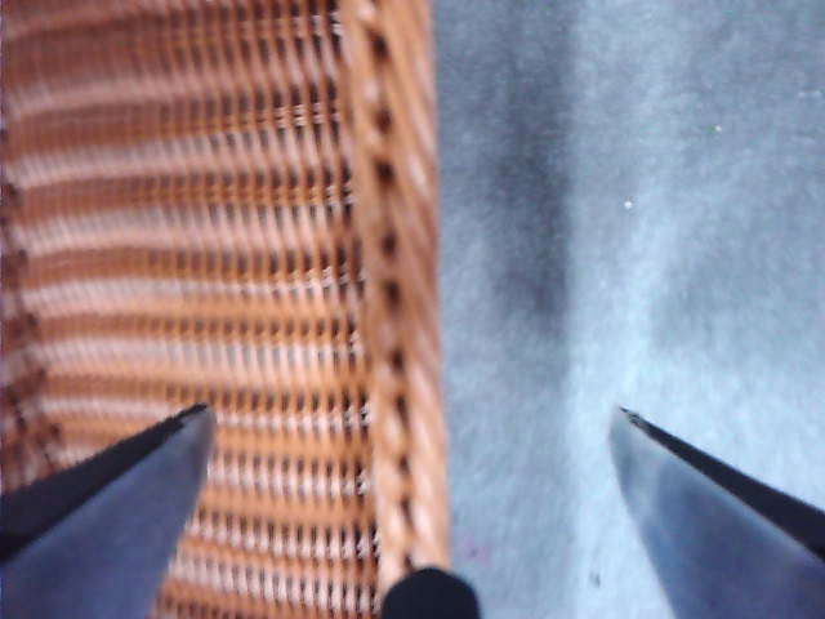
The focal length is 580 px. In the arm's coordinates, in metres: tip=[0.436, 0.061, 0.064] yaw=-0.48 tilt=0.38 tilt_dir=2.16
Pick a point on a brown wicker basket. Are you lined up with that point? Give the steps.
Brown wicker basket: pixel (219, 228)
Where the gripper would land: (469, 368)
Offset right in the picture ≈ -0.074 m
Offset up in the picture ≈ 0.039 m
Picture right, in the arm's axes = (cos(yaw), sin(yaw)) = (cos(-0.48), sin(-0.48)) = (0.887, -0.462)
Picture up, in the arm's axes = (-sin(yaw), cos(yaw)) = (0.462, 0.887)
Move = offset right * picture right + offset up * picture up = -0.074 * (0.887, -0.462) + 0.039 * (0.462, 0.887) = (-0.048, 0.069) m
New position = tip + move = (0.436, 0.061) + (-0.048, 0.069) = (0.388, 0.130) m
Distance to move = sqrt((-0.048)^2 + 0.069^2) = 0.084 m
Lined up (within 0.02 m)? 0.084 >= 0.02, so no
